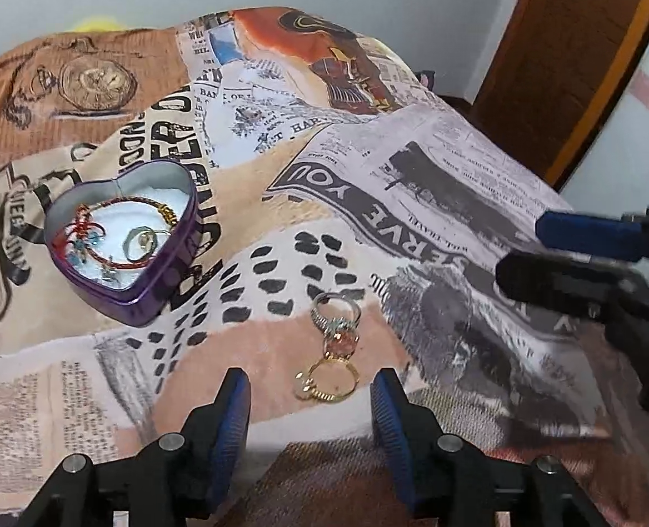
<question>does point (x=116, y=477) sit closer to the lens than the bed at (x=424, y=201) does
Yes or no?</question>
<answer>Yes.</answer>
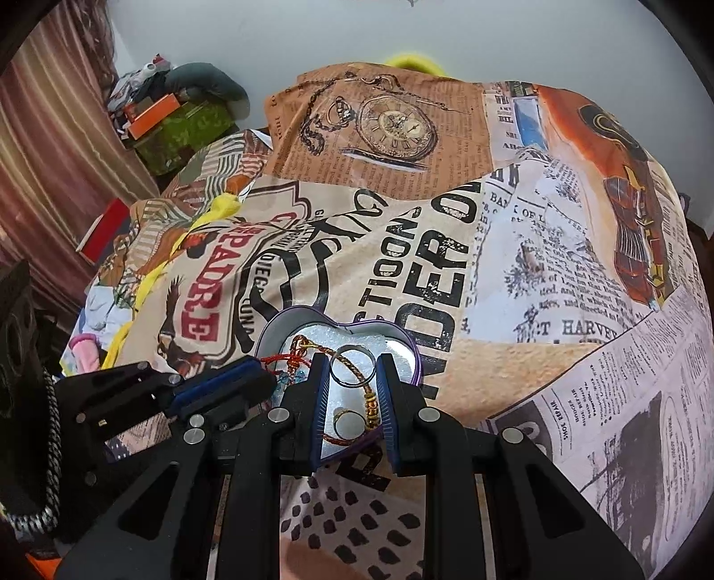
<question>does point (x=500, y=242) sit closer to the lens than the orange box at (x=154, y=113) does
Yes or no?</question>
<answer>Yes.</answer>
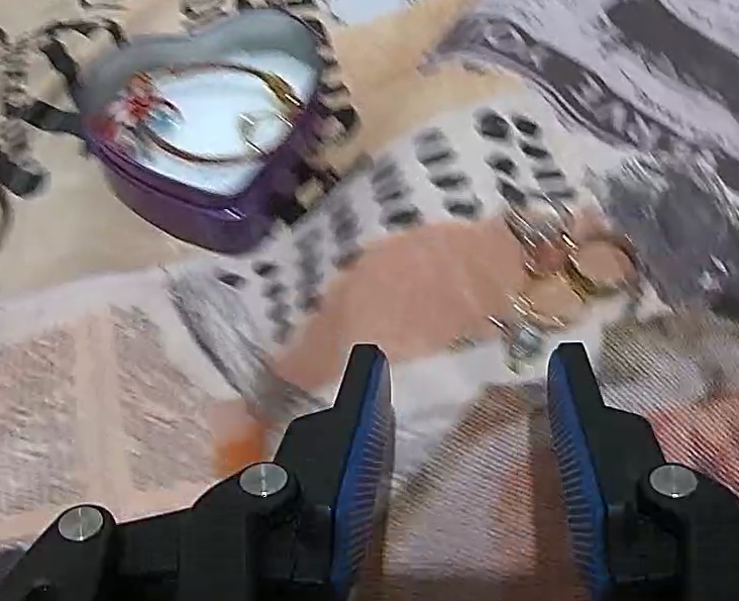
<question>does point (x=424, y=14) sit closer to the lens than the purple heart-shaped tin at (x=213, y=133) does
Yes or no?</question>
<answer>No.</answer>
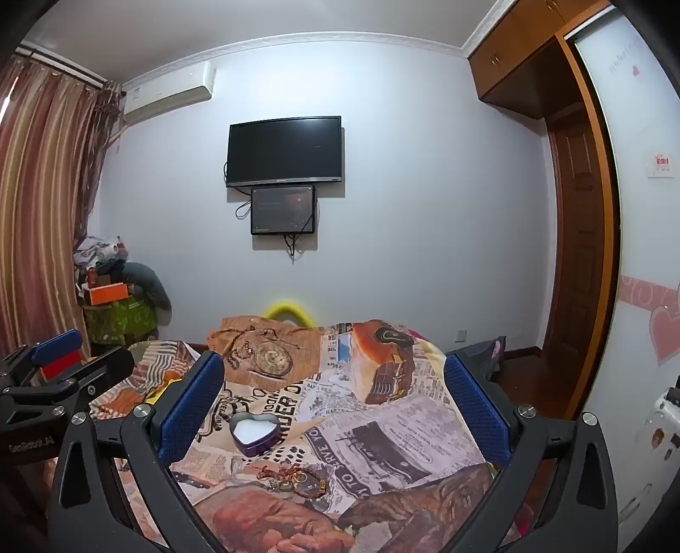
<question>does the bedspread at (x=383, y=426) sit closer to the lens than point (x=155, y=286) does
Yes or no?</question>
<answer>Yes.</answer>
